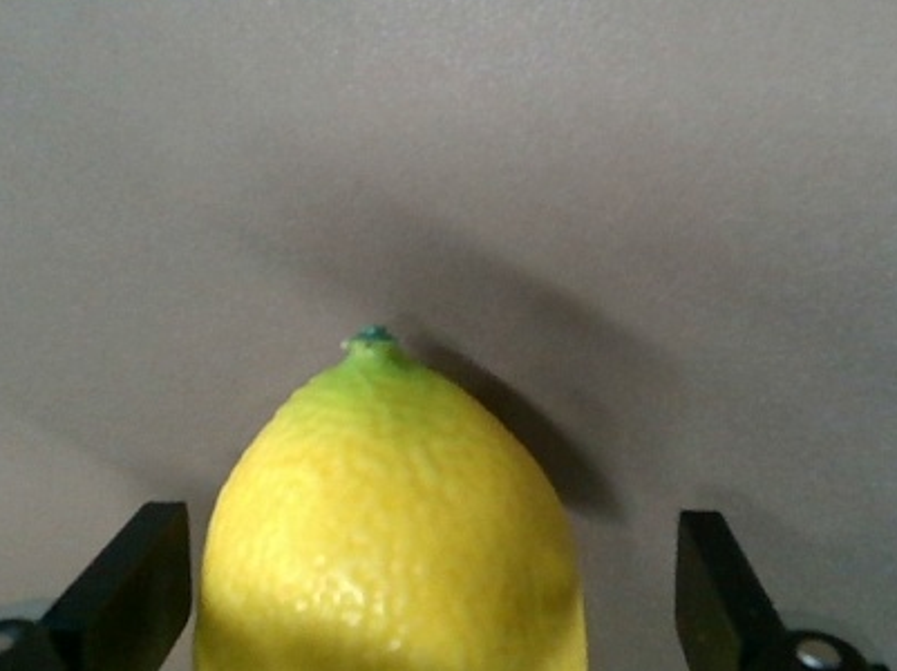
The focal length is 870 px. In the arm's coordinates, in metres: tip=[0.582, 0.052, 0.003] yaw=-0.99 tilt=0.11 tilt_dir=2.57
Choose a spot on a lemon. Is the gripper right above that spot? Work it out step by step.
Lemon: at (394, 578)
Where the gripper would land: (433, 554)
Error right in the image ≈ 0.002 m
Error up in the image ≈ 0.020 m (as if seen from straight overhead; perspective puts the point's pixel below the landing spot)
Image right, in the arm's axes = (cos(yaw), sin(yaw)) = (cos(-0.99), sin(-0.99)) = (0.549, -0.836)
Image up, in the arm's axes = (-sin(yaw), cos(yaw)) = (0.836, 0.549)
Move = error right × image right + error up × image up = 0.002 × (0.549, -0.836) + 0.020 × (0.836, 0.549) = (0.018, 0.009) m
New position = tip + move = (0.582, 0.052) + (0.018, 0.009) = (0.600, 0.061) m
Length of the move = √(0.018² + 0.009²) = 0.02012 m
Lined up (within 0.02 m)? 0.02012 ≥ 0.02, so no
